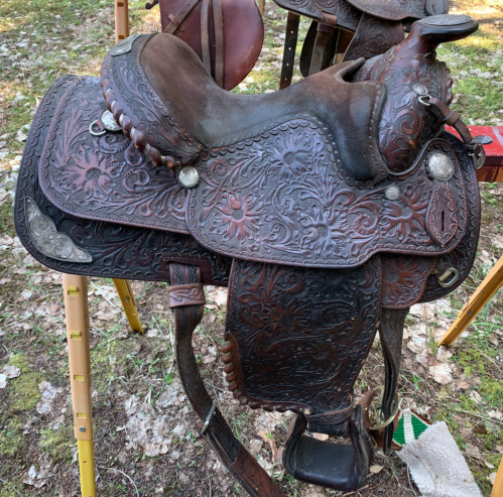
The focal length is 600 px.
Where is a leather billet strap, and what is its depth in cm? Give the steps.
Position in the image: (202, 396)
Endpoints: (169, 265), (252, 495)
Apparent span = sqrt((252 - 169)^2 + (495 - 265)^2) = 245 px
Physical span: about 38.3 cm
Distance from the camera = focal length * physical span / apparent span = 600 * 38.3 / 245 = 93.8 cm
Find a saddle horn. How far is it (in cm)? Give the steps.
Position in the image: (435, 33)
Endpoints: (394, 49), (476, 21)
Apparent span = sqrt((476 - 394)^2 + (49 - 21)^2) = 87 px
Physical span: about 12.1 cm
Distance from the camera = focal length * physical span / apparent span = 600 * 12.1 / 87 = 83.4 cm
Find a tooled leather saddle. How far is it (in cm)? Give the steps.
Position in the image: (265, 221)
Endpoints: (39, 112), (438, 297)
Apparent span = sqrt((438 - 39)^2 + (297 - 112)^2) = 440 px
Physical span: about 63.5 cm
Distance from the camera = focal length * physical span / apparent span = 600 * 63.5 / 440 = 86.6 cm
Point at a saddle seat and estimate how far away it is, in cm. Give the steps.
Position in the image: (230, 108)
Endpoints: (103, 86), (375, 130)
Apparent span = sqrt((375 - 103)^2 + (130 - 86)^2) = 276 px
Physical span: about 39.8 cm
Distance from the camera = focal length * physical span / apparent span = 600 * 39.8 / 276 = 86.5 cm
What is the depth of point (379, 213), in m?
0.844
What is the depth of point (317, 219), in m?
0.836
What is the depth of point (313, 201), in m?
0.844
